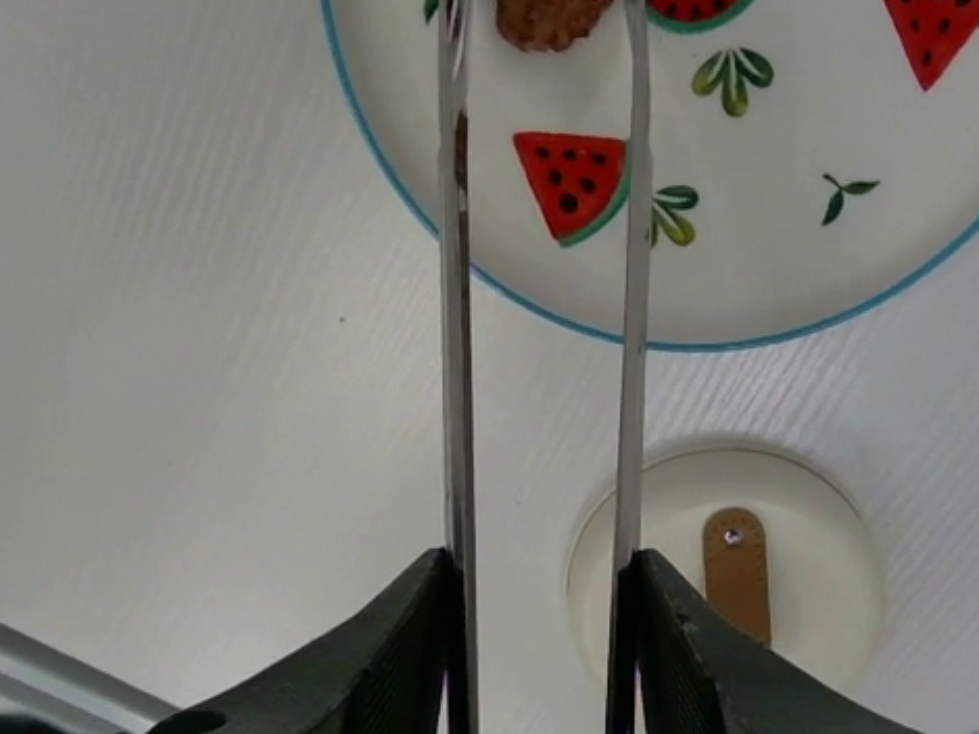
- How far are you from the watermelon-printed plate at (858, 99)? Measure from the fingertips. Answer in centimetres.
- 16.7 centimeters.
- Would a 20 centimeters advance of the TCP along its approach vector fall short of the tan strap at (733, 532)? True or false?
- False.
- lateral offset of the tan strap at (733, 532) from the gripper fingers? Answer in centimetres.
- 5.9 centimeters to the right.
